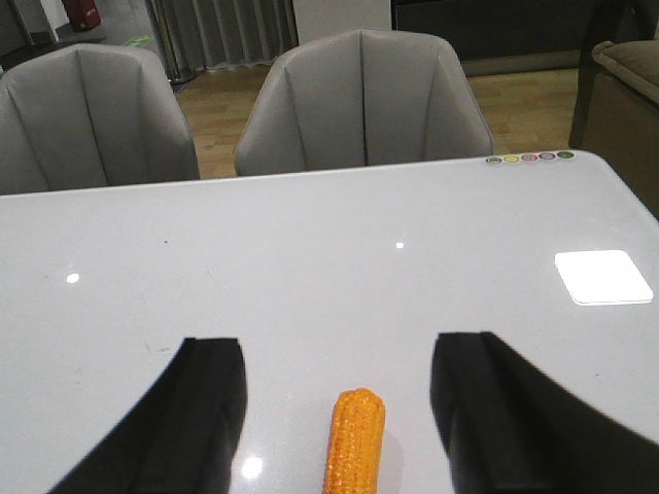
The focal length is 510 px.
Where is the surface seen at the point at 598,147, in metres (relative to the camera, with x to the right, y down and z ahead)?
(0.839, -0.269, 1.575)

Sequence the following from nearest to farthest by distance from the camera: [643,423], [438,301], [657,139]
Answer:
[643,423] < [438,301] < [657,139]

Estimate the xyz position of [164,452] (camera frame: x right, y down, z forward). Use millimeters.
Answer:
(-25, 33, 79)

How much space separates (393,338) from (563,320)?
0.182m

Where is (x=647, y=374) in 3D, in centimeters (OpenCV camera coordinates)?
(30.3, 13.1, 48.3)

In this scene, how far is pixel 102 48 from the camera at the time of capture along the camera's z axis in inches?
44.00

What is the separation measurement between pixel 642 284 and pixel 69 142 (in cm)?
114.7

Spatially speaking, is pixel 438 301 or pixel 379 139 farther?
pixel 379 139

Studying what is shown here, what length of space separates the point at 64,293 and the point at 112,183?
620mm

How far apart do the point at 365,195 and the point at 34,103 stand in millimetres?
806

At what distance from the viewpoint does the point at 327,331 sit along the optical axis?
0.568 metres

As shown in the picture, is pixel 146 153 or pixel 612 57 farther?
pixel 612 57

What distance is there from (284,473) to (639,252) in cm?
49.2

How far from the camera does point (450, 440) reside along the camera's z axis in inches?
3.90

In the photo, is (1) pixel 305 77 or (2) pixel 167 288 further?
(1) pixel 305 77

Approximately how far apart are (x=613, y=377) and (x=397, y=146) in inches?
24.53

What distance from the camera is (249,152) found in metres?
0.961

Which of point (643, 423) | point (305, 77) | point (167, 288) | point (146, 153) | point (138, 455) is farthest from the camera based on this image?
point (146, 153)

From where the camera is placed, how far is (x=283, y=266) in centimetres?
67.2

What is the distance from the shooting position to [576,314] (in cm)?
55.3

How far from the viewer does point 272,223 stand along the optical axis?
75.6 cm

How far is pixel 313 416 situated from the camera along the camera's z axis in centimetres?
48.3

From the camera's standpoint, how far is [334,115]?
3.320 feet
